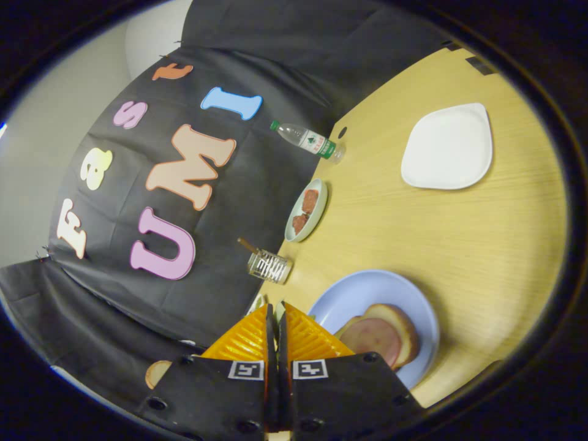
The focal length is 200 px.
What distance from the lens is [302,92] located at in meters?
0.858

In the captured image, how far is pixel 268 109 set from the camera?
0.837m

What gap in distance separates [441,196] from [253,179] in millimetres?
752

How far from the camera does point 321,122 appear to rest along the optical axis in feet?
2.886

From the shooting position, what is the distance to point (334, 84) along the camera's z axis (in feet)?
2.790

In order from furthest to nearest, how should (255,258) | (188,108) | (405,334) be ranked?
(188,108), (255,258), (405,334)

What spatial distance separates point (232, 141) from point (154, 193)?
1.444 feet

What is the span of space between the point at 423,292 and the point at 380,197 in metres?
0.185

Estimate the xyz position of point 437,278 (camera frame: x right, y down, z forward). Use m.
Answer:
(0.136, 0.059, 0.145)

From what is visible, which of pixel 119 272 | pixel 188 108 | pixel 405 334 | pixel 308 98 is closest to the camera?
pixel 405 334

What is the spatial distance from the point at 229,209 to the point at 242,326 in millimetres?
753

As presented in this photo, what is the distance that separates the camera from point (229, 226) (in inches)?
31.49

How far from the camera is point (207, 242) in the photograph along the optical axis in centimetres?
77.4

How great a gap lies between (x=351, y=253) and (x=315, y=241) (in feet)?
0.536

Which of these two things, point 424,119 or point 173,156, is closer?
point 424,119

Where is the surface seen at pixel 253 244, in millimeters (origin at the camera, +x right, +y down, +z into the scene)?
(-167, 113, 822)

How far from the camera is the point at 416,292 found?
13.4 cm

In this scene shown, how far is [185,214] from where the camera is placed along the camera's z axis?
0.754 m

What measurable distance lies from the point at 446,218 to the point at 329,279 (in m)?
0.231

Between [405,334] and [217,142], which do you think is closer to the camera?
[405,334]

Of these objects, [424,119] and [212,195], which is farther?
[212,195]

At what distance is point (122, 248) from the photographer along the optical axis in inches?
26.11

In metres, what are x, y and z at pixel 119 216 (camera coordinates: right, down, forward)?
(-0.793, -0.033, 0.664)
